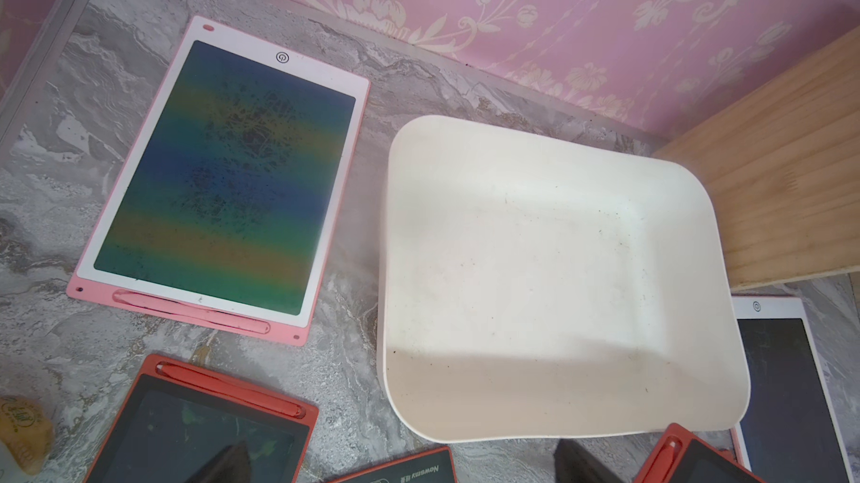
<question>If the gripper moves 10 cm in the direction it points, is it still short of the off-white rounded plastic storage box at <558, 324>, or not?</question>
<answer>yes</answer>
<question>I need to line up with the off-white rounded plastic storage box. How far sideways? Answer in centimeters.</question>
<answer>17.3 cm right</answer>
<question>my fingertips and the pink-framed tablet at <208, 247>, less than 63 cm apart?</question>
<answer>yes</answer>
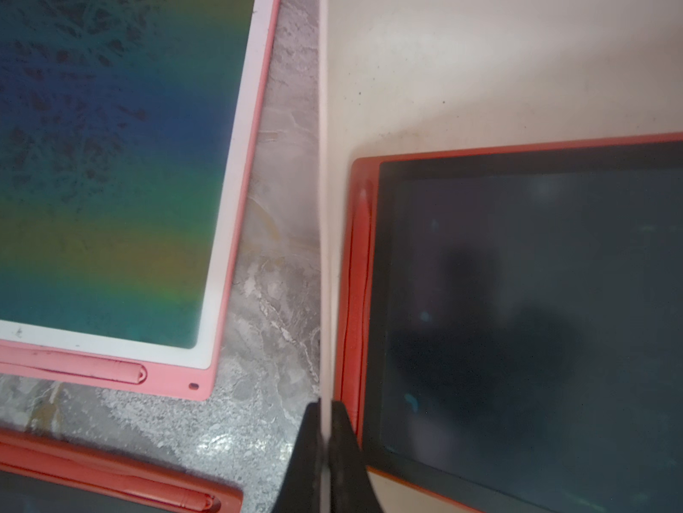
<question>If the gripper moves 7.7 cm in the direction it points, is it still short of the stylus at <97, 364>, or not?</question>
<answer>no</answer>
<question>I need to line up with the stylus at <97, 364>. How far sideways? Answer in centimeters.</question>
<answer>11.4 cm left</answer>
